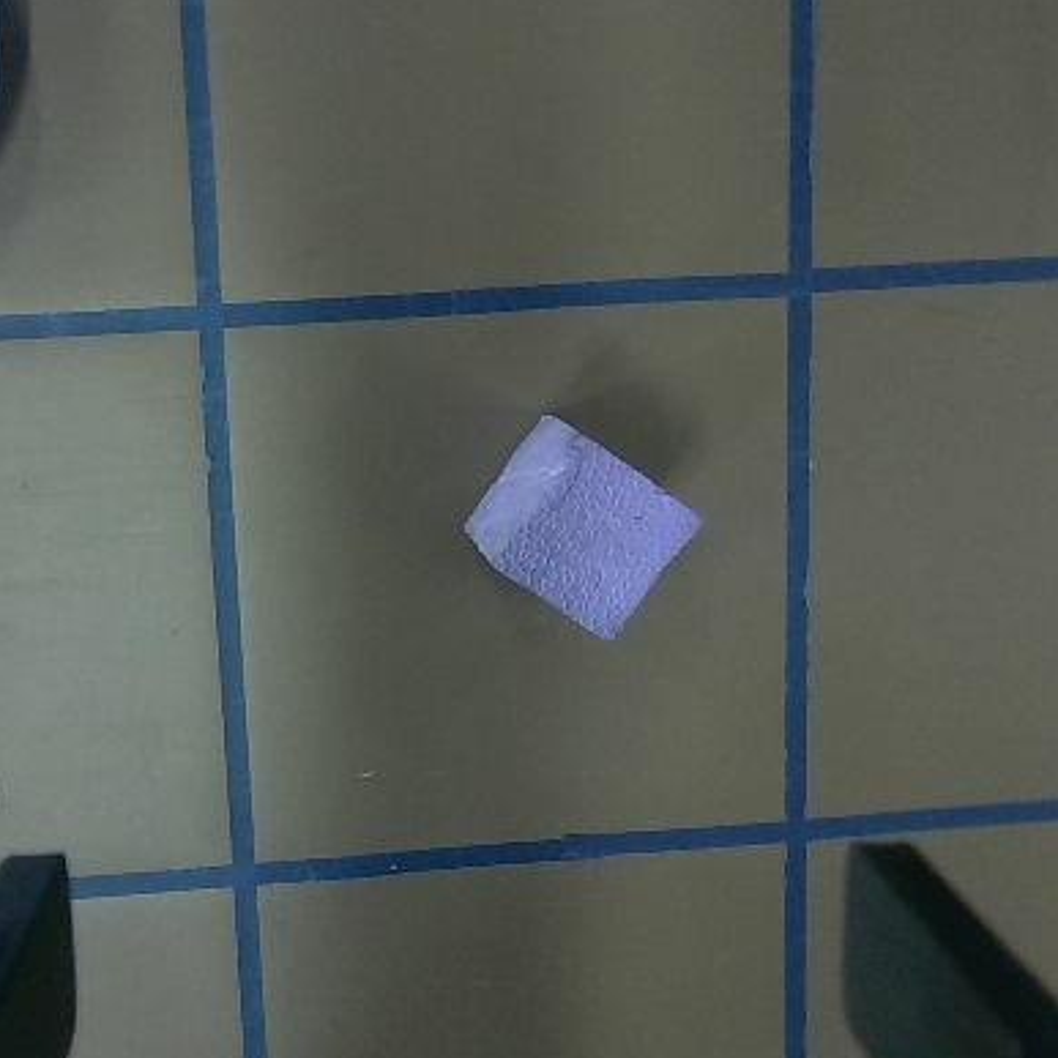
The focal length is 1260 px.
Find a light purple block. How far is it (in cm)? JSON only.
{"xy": [570, 523], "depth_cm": 46.2}
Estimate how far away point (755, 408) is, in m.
0.524
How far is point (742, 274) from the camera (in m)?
0.516
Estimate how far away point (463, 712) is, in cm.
53.6
